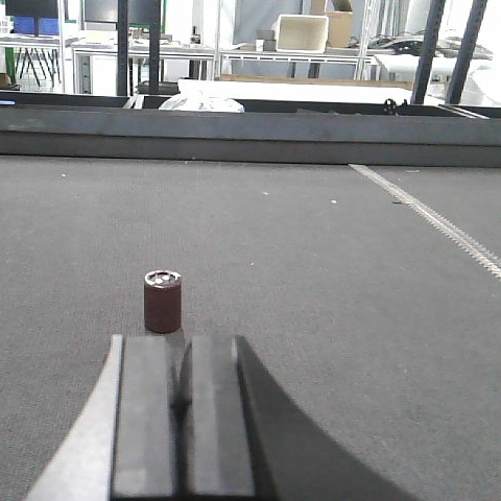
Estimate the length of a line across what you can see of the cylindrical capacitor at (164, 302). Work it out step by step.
Actual span ~ 2.9 cm
Edges: (144, 302), (181, 302)
Span in pixels = 181 - 144 = 37 px
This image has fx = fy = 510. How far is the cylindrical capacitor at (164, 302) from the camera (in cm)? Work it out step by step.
Distance = focal length * actual span / span in pixels = 510 * 2.9 / 37 = 40.0 cm
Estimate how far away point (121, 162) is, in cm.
88.0
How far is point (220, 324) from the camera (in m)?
0.428
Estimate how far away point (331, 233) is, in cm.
61.5
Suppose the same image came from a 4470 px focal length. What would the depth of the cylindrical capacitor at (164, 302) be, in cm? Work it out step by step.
Distance = focal length * actual span / span in pixels = 4470 * 2.9 / 37 = 350.4 cm
